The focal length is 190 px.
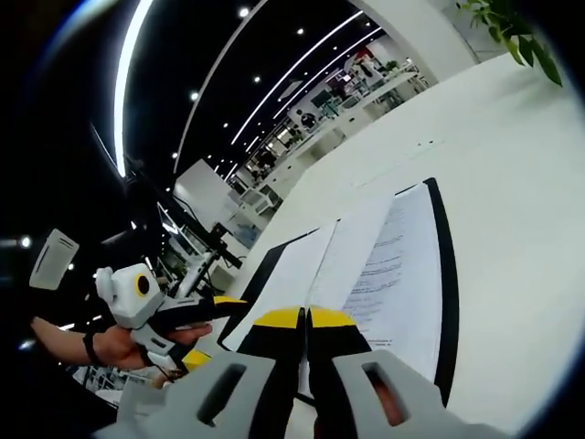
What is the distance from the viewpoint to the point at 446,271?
143 millimetres

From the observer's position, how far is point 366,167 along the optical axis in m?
0.49

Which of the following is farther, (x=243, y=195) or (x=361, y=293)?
(x=243, y=195)

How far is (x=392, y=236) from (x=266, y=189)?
324.6cm

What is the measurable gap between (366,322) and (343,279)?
0.08 meters

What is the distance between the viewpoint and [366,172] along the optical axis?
18.14 inches

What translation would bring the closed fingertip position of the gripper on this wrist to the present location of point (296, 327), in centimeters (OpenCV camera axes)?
(-0.6, -1.2, -4.3)

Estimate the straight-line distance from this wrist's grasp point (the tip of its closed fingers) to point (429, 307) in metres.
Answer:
0.11

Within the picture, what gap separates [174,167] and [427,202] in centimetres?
489.5

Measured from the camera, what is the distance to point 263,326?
0.265 feet

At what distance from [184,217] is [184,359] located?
2.176 feet

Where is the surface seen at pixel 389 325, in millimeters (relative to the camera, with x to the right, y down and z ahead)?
(83, 93, 146)

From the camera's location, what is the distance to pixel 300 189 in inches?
34.88

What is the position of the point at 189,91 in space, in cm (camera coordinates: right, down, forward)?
(-185.8, -223.7, 228.8)

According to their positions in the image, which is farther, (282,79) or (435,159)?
(282,79)

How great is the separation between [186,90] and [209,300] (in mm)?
3592

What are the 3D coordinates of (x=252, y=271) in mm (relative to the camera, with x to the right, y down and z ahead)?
(-144, 146, 569)

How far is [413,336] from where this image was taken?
119 millimetres

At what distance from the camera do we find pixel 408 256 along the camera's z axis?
18.9 cm

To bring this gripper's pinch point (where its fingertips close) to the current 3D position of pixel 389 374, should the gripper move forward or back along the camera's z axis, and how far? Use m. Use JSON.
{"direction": "back", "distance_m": 0.082}

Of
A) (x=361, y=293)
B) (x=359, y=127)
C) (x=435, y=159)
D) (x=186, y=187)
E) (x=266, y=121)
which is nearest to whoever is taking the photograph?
(x=361, y=293)

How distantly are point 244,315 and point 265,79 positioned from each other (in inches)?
204.45

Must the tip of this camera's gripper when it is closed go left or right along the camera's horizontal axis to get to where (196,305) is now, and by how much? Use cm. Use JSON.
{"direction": "left", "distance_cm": 14.5}

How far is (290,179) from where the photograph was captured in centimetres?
276.4

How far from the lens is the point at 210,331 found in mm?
233

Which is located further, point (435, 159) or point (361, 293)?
point (435, 159)

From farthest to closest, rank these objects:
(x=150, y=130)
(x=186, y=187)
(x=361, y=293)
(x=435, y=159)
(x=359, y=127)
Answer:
(x=186, y=187) → (x=150, y=130) → (x=359, y=127) → (x=435, y=159) → (x=361, y=293)
